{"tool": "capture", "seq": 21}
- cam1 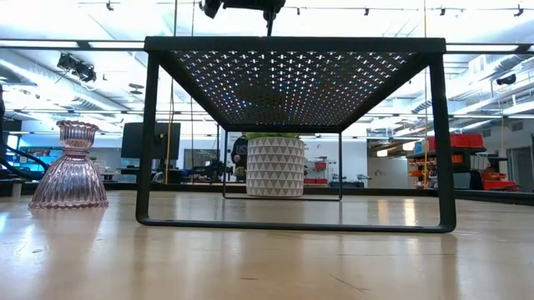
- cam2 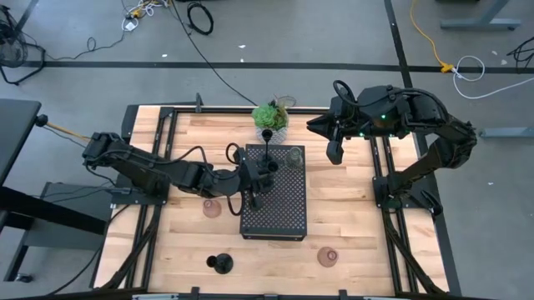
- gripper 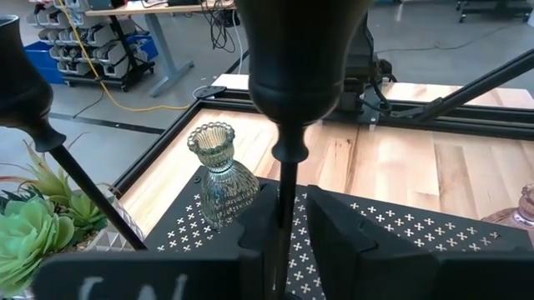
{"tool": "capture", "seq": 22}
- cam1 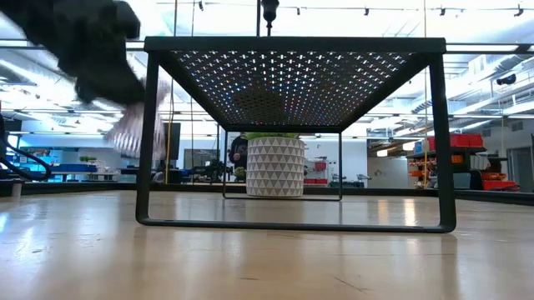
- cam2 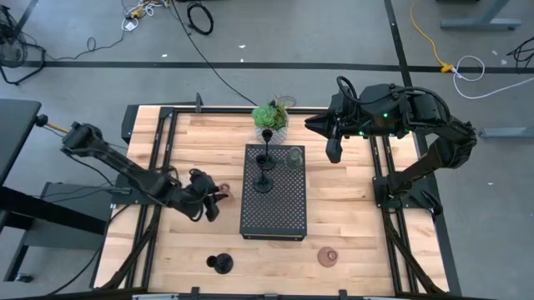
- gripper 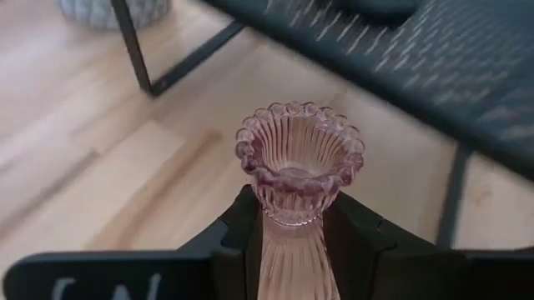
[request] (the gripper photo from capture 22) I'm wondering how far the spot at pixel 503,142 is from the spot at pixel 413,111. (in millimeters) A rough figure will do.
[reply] roughly 40mm
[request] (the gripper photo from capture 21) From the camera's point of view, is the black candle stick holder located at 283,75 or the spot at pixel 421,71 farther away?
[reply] the spot at pixel 421,71
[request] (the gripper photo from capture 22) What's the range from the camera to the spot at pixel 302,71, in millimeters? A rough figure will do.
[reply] roughly 320mm
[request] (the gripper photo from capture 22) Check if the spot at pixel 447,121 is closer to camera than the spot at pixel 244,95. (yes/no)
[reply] yes
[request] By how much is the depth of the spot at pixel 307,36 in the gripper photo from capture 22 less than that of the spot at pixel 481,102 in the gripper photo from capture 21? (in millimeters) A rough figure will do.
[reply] 431mm
